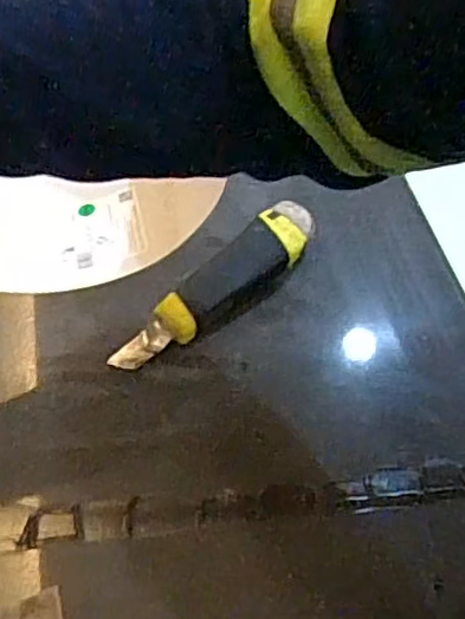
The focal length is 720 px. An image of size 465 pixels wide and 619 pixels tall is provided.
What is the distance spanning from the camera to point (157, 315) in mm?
448

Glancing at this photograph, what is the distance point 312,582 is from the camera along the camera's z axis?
1.202 ft

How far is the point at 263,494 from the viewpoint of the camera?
0.393m

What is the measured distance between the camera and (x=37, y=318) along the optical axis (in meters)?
0.449

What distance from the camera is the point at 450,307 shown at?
50.4 centimetres

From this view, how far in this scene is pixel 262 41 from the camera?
0.326 meters

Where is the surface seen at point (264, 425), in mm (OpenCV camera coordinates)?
(18, 70, 426)

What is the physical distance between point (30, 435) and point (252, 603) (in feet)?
0.497

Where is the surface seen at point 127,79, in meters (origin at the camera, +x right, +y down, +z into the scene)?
(-0.050, -0.108, 0.340)

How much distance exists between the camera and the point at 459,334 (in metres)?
0.489

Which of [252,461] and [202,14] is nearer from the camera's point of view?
[202,14]

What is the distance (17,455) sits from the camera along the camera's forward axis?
0.388 metres

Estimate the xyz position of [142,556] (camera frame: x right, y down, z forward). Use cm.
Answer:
(-4.6, 12.8, 36.1)

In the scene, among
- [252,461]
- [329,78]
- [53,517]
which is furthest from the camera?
[252,461]

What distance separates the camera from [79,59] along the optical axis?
0.326m

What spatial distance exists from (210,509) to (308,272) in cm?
19.2

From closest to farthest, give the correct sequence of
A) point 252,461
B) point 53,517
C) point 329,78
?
point 329,78, point 53,517, point 252,461

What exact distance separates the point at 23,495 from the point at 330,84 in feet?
0.838

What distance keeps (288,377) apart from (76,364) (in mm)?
132

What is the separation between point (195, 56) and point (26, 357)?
0.665 ft

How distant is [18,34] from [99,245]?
426 millimetres

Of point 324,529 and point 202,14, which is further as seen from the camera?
point 324,529

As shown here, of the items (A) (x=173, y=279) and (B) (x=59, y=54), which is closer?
(B) (x=59, y=54)
